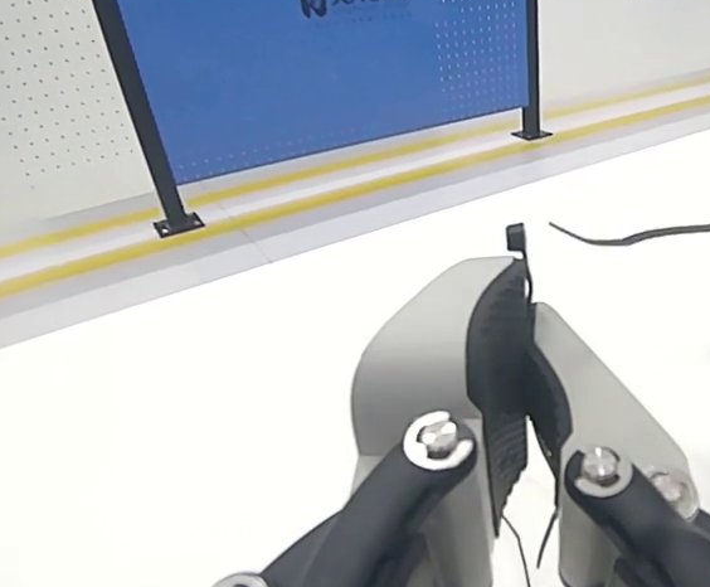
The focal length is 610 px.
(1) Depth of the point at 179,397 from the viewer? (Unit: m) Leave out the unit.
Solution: 0.37
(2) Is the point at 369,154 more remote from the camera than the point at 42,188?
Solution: Yes
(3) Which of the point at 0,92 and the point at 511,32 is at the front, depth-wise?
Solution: point at 0,92
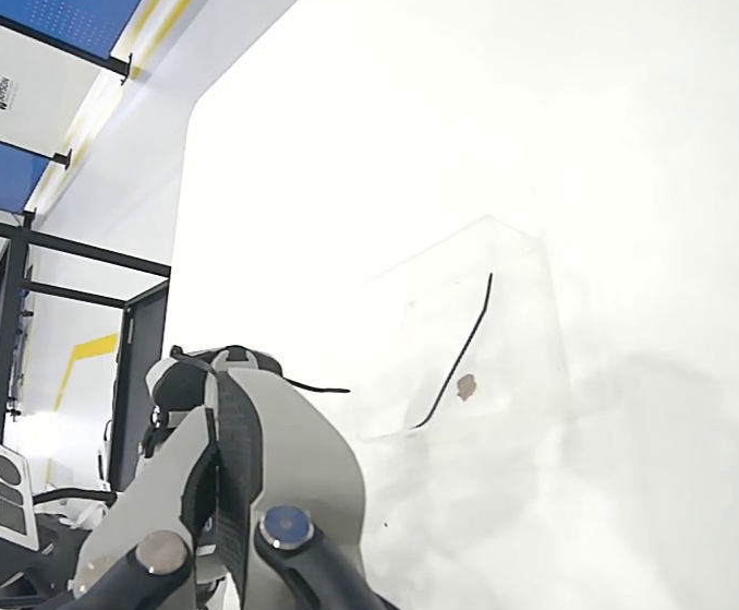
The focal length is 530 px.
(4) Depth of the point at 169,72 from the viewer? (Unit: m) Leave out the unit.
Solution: 2.82
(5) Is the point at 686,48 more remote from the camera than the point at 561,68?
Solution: No
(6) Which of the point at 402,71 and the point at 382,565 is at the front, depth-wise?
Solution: point at 382,565
